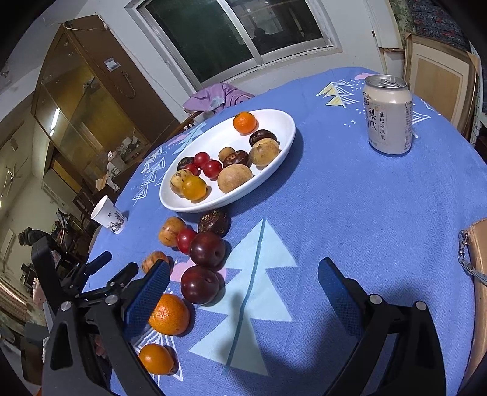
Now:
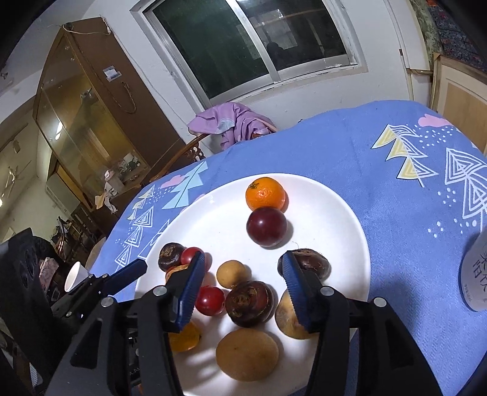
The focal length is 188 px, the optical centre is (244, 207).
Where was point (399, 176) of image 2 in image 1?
[328, 104]
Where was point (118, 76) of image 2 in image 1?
[118, 67]
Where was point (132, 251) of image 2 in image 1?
[149, 186]
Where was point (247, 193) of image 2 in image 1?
[234, 121]
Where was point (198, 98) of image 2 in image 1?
[191, 83]
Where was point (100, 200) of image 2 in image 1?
[102, 182]
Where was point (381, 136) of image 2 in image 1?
[324, 89]
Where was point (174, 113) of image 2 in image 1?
[169, 96]
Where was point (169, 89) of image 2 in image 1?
[165, 76]
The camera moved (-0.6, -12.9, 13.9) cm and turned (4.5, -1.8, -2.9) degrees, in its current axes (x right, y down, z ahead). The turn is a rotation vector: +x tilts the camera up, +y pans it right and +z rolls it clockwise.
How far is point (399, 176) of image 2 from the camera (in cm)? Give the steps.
In image 1: (328, 104)
Lens distortion: too large to triangulate
Depth by eye: about 16.7 cm
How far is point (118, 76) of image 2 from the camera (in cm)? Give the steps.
In image 1: (118, 67)
Lens distortion: too large to triangulate
Depth by eye: about 78.1 cm
